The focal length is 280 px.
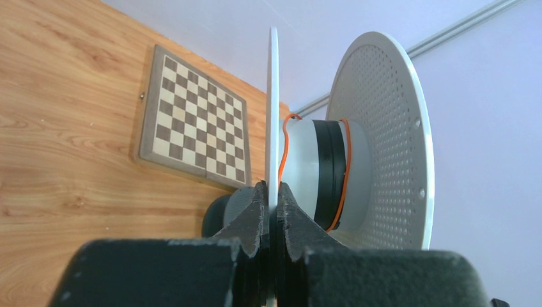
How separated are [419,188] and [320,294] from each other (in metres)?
0.097

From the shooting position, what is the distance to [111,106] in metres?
0.495

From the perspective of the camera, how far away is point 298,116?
1.107m

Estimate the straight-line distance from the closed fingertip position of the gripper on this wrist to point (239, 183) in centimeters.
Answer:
51.4

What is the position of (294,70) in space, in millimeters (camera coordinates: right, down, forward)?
(61, -278, 892)

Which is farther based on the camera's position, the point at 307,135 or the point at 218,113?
the point at 218,113

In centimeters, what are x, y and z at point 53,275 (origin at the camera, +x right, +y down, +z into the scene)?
(-28.2, 15.1, 34.6)

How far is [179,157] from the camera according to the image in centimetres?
54.3

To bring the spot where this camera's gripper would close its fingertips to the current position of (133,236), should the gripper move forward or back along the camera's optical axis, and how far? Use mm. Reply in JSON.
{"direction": "forward", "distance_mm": 291}

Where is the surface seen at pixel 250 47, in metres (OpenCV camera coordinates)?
(-0.072, -0.302, 0.765)

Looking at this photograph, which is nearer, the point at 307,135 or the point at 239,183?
the point at 307,135

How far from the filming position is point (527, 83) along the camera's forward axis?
0.718 m

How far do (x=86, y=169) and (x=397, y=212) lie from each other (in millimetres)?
458

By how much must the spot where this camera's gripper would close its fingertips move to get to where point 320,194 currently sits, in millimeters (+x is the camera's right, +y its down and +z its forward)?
(27, 4, 10)

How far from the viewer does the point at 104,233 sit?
16.13 inches

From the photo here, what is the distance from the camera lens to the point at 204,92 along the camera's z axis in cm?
67.4

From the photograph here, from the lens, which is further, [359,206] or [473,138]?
[473,138]

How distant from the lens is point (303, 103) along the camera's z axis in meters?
1.090

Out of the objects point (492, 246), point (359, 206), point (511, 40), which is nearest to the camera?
point (359, 206)

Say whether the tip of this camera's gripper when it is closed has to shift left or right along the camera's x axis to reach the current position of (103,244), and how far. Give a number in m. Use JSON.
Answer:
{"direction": "left", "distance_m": 0.020}

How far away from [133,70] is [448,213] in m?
0.870

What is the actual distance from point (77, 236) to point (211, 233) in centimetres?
22.1

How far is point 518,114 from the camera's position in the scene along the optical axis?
2.355ft

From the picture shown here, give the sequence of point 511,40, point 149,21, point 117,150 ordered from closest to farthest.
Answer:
point 117,150 < point 149,21 < point 511,40

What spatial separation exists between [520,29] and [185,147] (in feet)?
3.068

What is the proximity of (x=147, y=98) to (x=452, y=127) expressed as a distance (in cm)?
81.3

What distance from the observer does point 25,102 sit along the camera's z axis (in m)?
0.392
